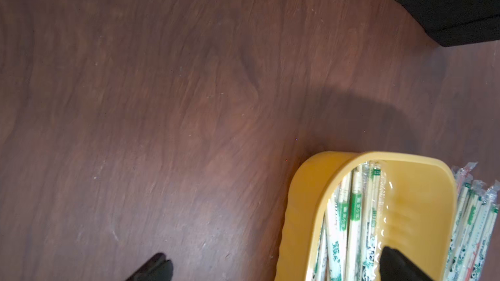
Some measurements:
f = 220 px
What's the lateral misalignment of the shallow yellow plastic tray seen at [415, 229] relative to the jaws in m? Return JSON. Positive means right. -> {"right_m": 0.150}
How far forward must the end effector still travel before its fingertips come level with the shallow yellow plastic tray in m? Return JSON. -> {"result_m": 0.108}
